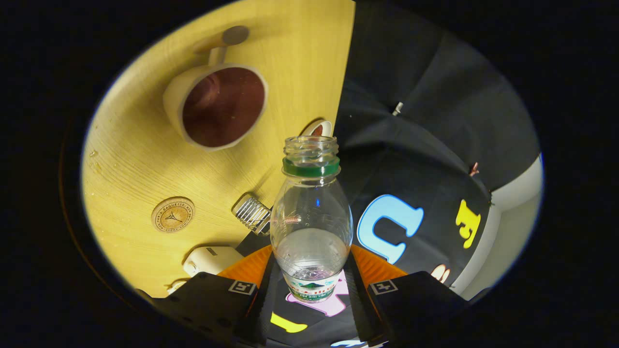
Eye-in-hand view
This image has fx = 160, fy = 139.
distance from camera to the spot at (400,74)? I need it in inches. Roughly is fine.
Its depth is about 22 in.
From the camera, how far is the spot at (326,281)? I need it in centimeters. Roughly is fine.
About 10 cm from the camera.
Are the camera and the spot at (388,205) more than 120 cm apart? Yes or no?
No
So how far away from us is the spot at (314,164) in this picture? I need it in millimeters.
Approximately 85 mm.
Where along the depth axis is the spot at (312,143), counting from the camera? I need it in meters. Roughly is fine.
It's roughly 0.08 m from the lens.
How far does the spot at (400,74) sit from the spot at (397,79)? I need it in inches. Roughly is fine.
It comes to 2 in.
